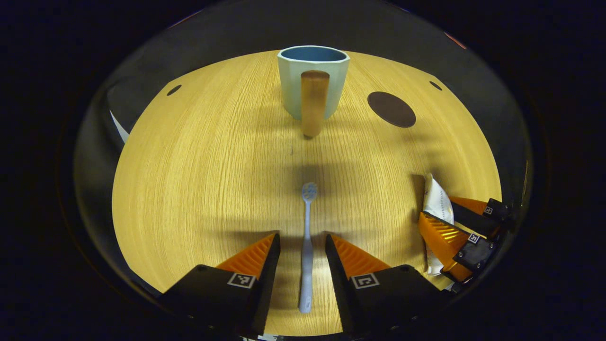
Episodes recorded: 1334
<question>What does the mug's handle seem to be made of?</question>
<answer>The mug's handle seems to be made of wood.</answer>
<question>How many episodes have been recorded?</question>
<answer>1334 episodes have been recorded.</answer>
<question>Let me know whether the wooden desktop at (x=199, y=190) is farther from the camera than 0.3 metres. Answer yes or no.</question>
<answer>No.</answer>
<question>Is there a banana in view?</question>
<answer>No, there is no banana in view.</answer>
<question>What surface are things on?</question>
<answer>A light wood-grain tabletop.</answer>
